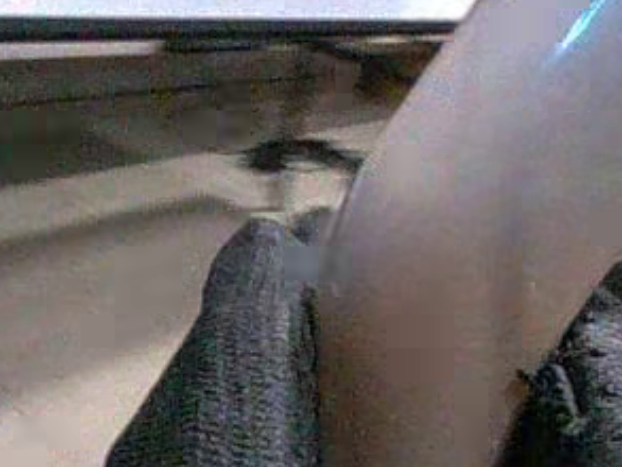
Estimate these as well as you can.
Query: I want to know how far the dustpan handle at column 574, row 149 is from the camera. (Unit: centimeters)
Result: ~6.6 centimeters
Query: What's the range from the camera to the spot at pixel column 444, row 77 in centimeters?
Result: ~7.2 centimeters
Query: What distance is there between the dustpan handle at column 574, row 149 and the spot at pixel column 582, row 298 in centimeters?
Result: ~1.3 centimeters
Query: Check whether the distance from the camera to the spot at pixel column 589, row 300 is below 11 centimeters. Answer yes or no.
Result: Yes
Query: How far does the spot at pixel column 582, row 298 lie from the point of view of this shot in centimeters?
Result: ~7.0 centimeters
Query: How far is the spot at pixel column 470, row 158 from where the picture was taken in centimeters?
Result: ~6.8 centimeters
